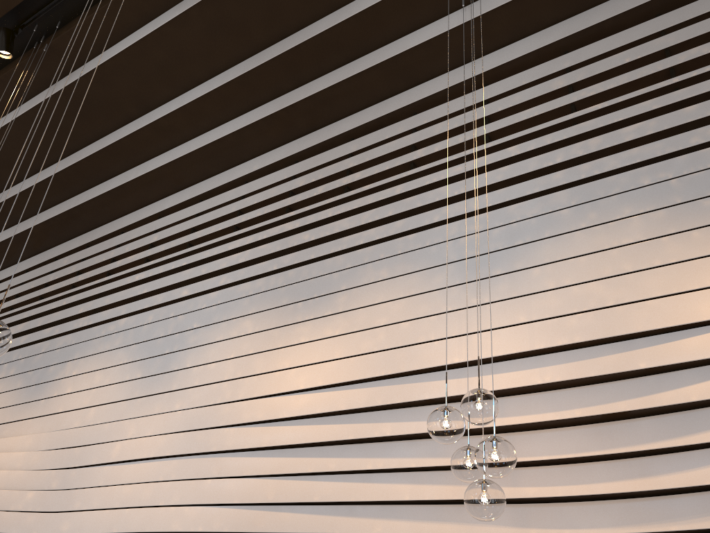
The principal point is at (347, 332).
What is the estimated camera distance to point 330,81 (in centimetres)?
500

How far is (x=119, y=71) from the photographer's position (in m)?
5.46

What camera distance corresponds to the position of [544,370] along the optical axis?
3.31m

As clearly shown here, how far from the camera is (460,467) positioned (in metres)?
2.76

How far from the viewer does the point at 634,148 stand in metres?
3.57

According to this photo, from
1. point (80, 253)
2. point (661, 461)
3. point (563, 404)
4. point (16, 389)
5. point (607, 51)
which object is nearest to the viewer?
point (661, 461)

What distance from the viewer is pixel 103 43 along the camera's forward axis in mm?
5431

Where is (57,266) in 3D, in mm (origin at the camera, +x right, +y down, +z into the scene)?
(-3406, -779, 7162)

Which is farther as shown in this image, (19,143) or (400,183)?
(19,143)

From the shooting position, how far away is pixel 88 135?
20.3 feet

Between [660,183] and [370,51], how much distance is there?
2.58 meters

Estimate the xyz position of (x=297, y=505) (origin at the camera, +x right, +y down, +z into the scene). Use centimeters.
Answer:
(-32, 110, 390)

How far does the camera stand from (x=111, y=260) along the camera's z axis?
21.4 feet

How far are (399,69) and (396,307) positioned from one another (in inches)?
81.1

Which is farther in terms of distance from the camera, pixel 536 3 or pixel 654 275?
pixel 536 3

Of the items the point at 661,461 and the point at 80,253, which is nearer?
the point at 661,461

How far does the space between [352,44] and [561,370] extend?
3.13 m

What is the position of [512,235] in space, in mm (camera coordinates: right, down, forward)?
(1006, -595, 3748)

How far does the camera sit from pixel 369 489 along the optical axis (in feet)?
12.2

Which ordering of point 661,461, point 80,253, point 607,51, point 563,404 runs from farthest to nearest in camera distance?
point 80,253 → point 607,51 → point 563,404 → point 661,461

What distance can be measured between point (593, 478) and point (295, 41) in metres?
3.93

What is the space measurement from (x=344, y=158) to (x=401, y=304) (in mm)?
1818

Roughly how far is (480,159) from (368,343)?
1.48m
